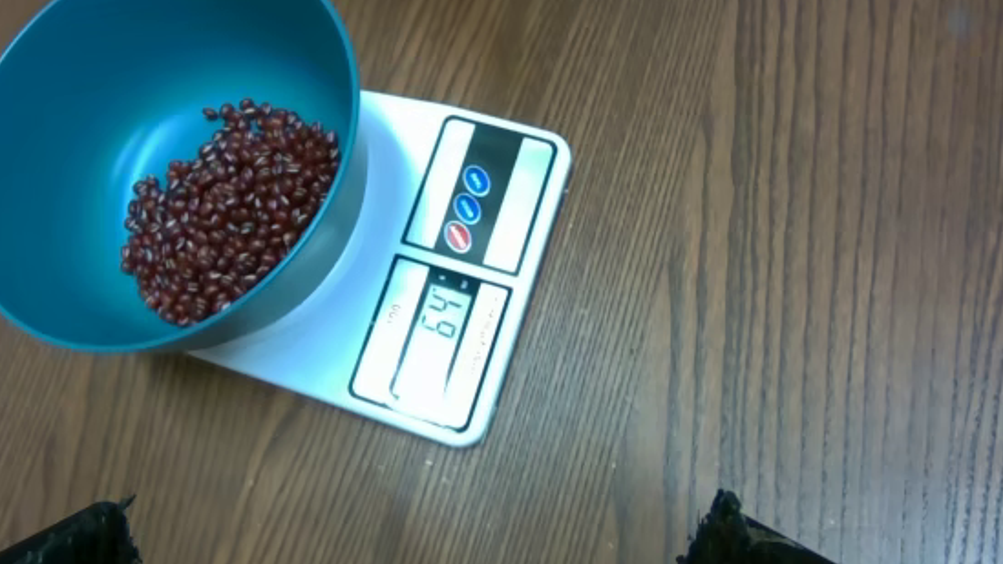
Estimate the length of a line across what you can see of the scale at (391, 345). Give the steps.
True span ≈ 15.0 cm
Opposite edges: (336, 403), (436, 104)
Span in the image = sqrt((436 - 336)^2 + (403 - 104)^2) = 315 px
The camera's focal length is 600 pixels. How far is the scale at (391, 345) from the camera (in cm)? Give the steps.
Distance from the camera = focal length * true span / span in the image = 600 * 15.0 / 315 = 28.6 cm
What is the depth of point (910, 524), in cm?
22.4
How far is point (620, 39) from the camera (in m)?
0.299
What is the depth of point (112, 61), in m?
0.266
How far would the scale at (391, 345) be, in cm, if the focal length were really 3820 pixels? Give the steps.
Distance from the camera = focal length * true span / span in the image = 3820 * 15.0 / 315 = 181.9 cm
